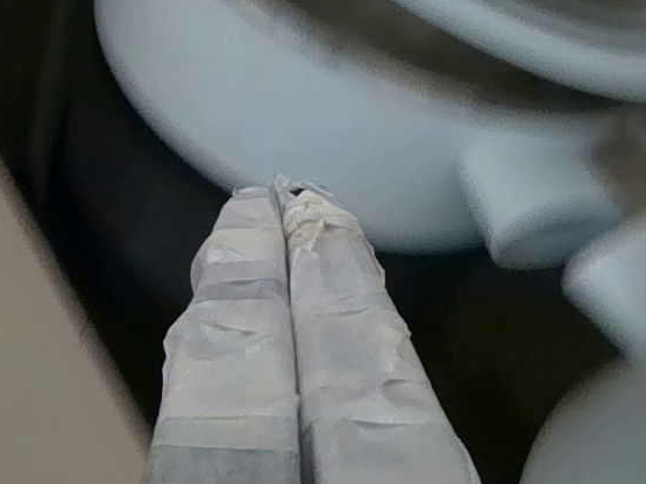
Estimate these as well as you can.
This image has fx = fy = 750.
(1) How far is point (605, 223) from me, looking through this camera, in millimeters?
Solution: Roughly 353 mm from the viewpoint.
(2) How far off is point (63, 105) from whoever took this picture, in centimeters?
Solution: The camera is 39.2 cm from point (63, 105).
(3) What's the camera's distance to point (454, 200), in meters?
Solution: Estimated at 0.381 m.
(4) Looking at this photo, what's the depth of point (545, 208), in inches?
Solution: It's 13.1 in away.
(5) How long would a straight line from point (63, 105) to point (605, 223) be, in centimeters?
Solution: Roughly 27.6 cm in a straight line.
